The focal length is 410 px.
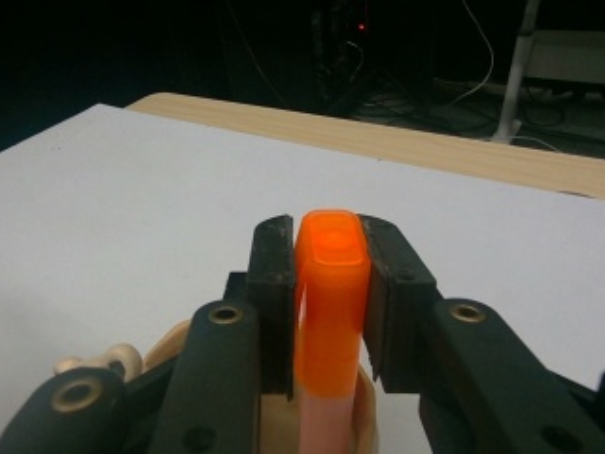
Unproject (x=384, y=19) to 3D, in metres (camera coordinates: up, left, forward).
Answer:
(0.824, -0.326, 1.642)

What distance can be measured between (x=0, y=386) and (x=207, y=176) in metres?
0.213

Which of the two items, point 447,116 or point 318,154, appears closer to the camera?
point 318,154

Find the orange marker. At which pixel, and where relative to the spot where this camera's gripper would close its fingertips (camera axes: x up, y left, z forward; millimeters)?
[329, 313], offset (-10, -1, -26)

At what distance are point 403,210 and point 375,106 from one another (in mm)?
1585

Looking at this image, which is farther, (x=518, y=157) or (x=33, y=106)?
(x=33, y=106)

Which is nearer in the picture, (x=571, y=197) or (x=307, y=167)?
(x=571, y=197)

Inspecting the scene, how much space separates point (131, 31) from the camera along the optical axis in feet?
3.982

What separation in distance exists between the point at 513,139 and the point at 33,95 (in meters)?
1.530

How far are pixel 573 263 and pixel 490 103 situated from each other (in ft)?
5.630

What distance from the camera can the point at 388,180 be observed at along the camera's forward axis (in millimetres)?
326

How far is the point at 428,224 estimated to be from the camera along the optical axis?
281 mm

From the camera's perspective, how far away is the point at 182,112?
20.69 inches

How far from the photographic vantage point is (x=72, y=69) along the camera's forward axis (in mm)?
1086

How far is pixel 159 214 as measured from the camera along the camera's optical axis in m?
0.322

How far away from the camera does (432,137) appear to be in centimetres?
41.3

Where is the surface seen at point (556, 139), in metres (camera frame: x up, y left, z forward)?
(0.313, -0.905, 1.490)

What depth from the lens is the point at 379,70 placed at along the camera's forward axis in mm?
1763
